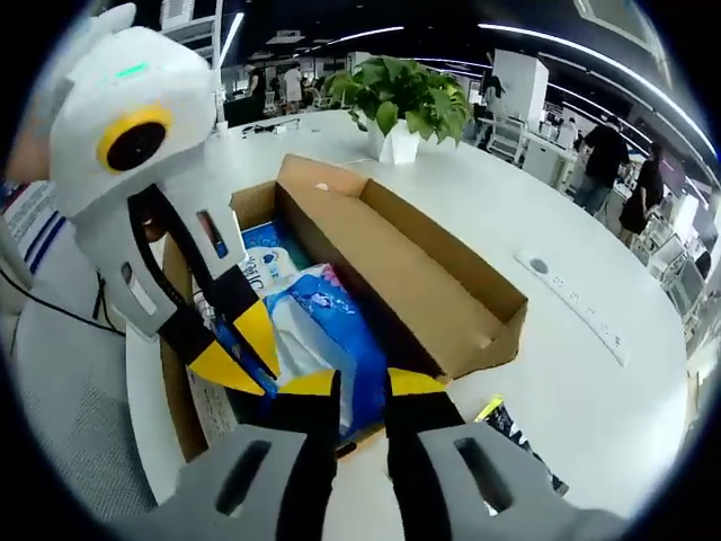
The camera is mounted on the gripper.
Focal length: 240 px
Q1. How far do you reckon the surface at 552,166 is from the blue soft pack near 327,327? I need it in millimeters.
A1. Around 3064 mm.

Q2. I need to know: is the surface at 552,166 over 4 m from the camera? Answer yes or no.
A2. No.

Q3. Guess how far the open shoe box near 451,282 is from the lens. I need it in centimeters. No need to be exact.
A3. Around 25 cm.

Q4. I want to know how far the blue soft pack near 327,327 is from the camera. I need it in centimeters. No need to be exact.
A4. Around 14 cm.

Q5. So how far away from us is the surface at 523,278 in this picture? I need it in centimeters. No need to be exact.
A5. Around 29 cm.

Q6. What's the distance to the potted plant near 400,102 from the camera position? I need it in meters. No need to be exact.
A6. Around 0.43 m.

